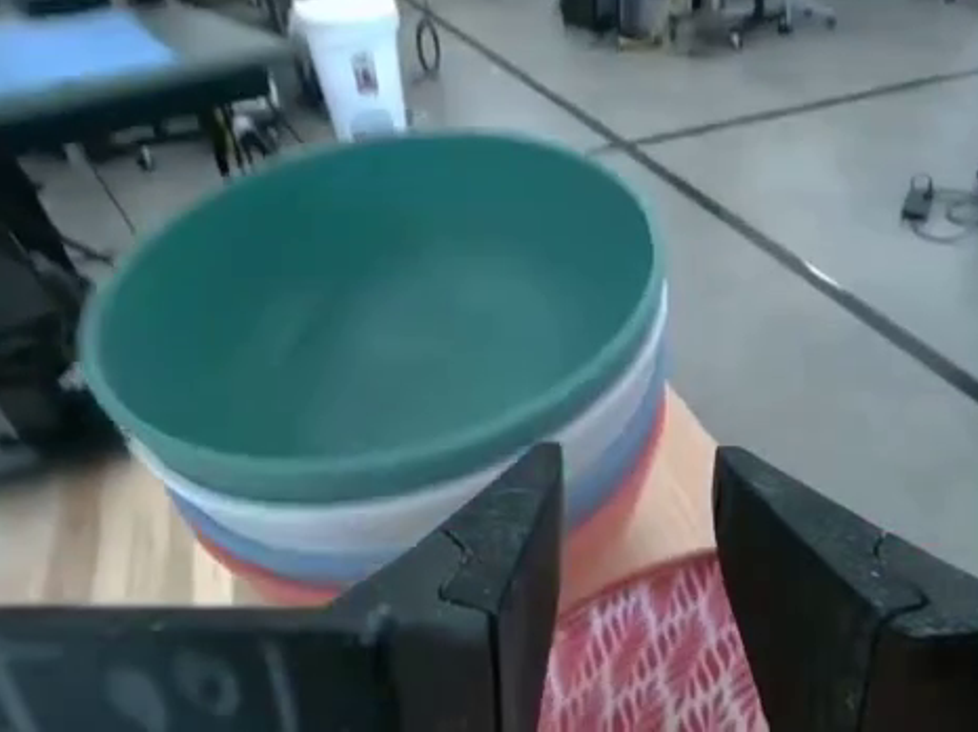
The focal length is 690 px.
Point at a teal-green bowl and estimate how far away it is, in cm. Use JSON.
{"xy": [375, 314], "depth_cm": 24.8}
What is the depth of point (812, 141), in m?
3.04
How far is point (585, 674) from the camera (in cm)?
21.0
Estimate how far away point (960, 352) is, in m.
1.85
